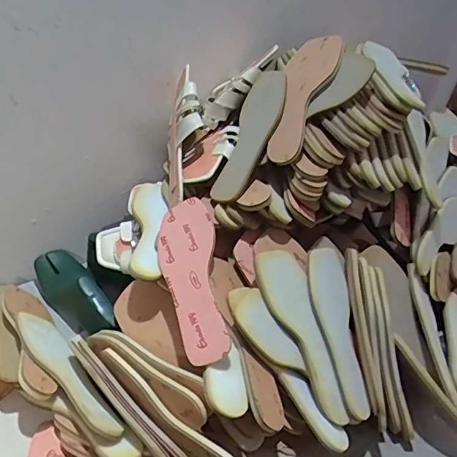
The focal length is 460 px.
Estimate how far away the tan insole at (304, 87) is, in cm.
70.8
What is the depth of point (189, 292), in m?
0.612
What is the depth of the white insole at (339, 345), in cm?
63.6
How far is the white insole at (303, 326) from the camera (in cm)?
62.0
